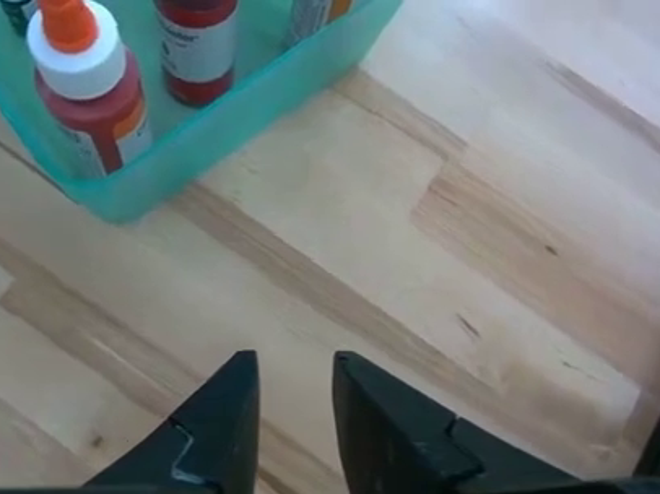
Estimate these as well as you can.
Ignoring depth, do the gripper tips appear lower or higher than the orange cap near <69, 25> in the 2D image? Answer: Lower
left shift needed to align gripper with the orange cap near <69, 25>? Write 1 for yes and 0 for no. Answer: 1
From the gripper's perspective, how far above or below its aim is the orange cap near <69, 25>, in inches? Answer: Up by 2.9 inches
